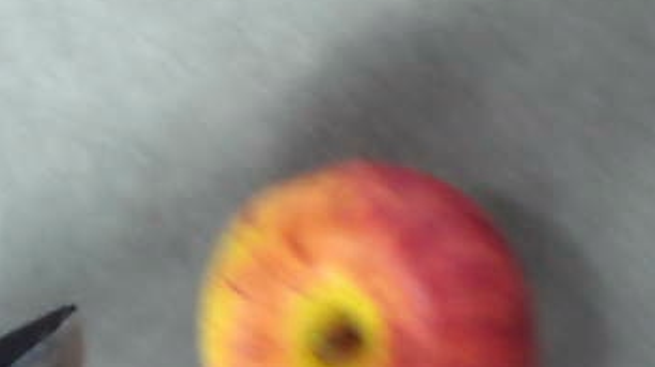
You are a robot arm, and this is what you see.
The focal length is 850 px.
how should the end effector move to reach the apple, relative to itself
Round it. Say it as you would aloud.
Zero inches to the left, one inch down and one inch forward.
